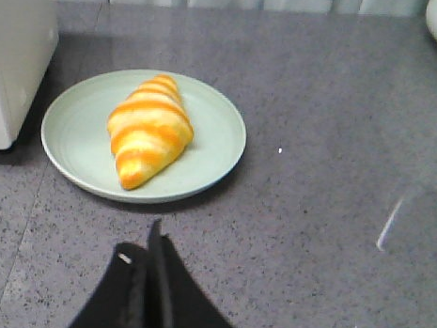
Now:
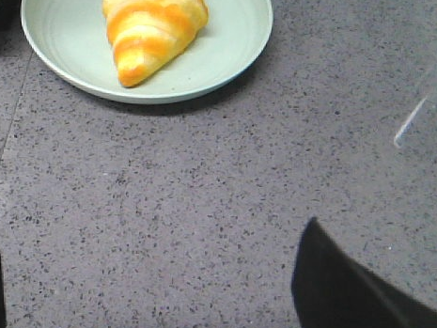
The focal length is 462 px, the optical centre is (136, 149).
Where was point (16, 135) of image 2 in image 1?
[32, 230]
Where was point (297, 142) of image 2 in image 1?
[272, 236]
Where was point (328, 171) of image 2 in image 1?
[299, 261]
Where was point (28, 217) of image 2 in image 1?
[40, 300]
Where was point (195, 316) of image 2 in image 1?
out of view
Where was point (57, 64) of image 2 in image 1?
[69, 171]
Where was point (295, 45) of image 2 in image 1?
[267, 157]
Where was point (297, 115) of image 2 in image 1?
[271, 213]
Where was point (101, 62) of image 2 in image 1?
[105, 170]
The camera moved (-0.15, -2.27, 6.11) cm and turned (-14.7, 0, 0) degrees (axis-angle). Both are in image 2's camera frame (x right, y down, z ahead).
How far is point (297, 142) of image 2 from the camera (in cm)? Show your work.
Match in image 1: (272, 236)
Lens distortion: small
With the camera's turn undone = (272, 236) rotated by (14.7, 0, 0) degrees = (270, 116)
Parallax in x = 270 - 297 = -27 px
Pixels from centre = 270 - 136 = 134 px
Depth = (focal length * move right - pixels from centre * move ahead) / parallax = (462 * (-0.15) - 134 * 6.11) / (-27) = (-69.3 - 818.74) / (-27) = -888.04 / (-27) = 32.9 cm
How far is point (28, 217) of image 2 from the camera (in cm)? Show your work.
Match in image 1: (40, 300)
Lens distortion: small
With the camera's turn undone = (40, 300) rotated by (14.7, 0, 0) degrees = (45, 176)
Parallax in y = 176 - 217 = -41 px
Pixels from centre = 176 - 149 = 27 px
Depth = (focal length * move down - pixels from centre * move ahead) / parallax = (462 * (-2.27) - 27 * 6.11) / (-41) = (-1048.74 - 164.97) / (-41) = -1213.71 / (-41) = 29.6 cm
